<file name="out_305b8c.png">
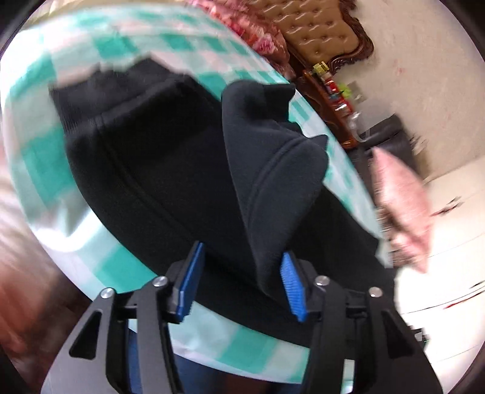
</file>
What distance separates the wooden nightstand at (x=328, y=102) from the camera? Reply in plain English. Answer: The depth of the wooden nightstand at (x=328, y=102) is 89.2 centimeters.
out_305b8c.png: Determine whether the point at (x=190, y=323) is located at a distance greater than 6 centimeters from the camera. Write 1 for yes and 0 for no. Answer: 1
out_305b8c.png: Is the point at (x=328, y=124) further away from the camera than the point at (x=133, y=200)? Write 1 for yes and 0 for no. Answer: 1
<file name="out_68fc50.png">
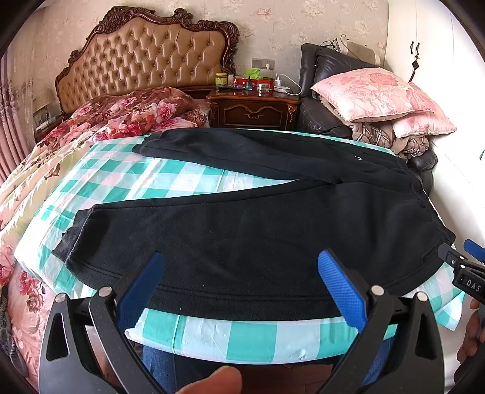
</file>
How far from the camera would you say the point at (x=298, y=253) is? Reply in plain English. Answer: Along the camera's viewing axis, the point at (x=298, y=253) is 28.7 centimeters out.
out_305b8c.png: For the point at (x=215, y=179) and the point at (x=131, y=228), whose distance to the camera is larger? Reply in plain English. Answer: Comparing the point at (x=215, y=179) with the point at (x=131, y=228), the object at greater depth is the point at (x=215, y=179).
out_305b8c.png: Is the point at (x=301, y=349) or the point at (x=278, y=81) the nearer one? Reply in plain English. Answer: Of the point at (x=301, y=349) and the point at (x=278, y=81), the one in front from the camera's view is the point at (x=301, y=349).
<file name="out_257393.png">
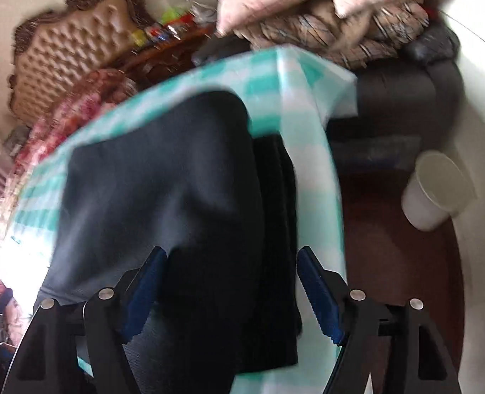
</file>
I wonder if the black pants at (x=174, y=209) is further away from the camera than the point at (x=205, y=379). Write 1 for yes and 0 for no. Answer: 1
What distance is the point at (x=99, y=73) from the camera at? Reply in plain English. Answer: The camera is separated from the point at (x=99, y=73) by 108.8 centimeters.
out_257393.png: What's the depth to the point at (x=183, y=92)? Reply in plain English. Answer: The z-distance from the camera to the point at (x=183, y=92) is 39.3 centimeters.
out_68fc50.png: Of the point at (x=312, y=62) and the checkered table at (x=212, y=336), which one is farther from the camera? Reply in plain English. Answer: Seen from the camera, of the checkered table at (x=212, y=336) and the point at (x=312, y=62) the further one is the point at (x=312, y=62).
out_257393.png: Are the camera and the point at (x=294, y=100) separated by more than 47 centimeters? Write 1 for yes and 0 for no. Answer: 0
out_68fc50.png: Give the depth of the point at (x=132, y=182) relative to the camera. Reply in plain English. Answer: Seen from the camera, the point at (x=132, y=182) lies at a depth of 43.8 centimeters.
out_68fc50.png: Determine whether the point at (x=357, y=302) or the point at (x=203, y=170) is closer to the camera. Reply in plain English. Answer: Between the point at (x=357, y=302) and the point at (x=203, y=170), the one more in the foreground is the point at (x=357, y=302).
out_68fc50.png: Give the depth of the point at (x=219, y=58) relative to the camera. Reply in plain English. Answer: The distance from the camera to the point at (x=219, y=58) comes out to 112.3 centimeters.
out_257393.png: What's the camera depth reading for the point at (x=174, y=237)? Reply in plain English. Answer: Along the camera's viewing axis, the point at (x=174, y=237) is 12.3 centimeters out.
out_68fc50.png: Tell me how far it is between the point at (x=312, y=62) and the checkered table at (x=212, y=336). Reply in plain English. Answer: From the point at (x=312, y=62) to the checkered table at (x=212, y=336) it is 148.5 centimeters.
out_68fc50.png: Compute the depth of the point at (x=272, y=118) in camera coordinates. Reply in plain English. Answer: The point at (x=272, y=118) appears at a camera distance of 112.8 centimeters.
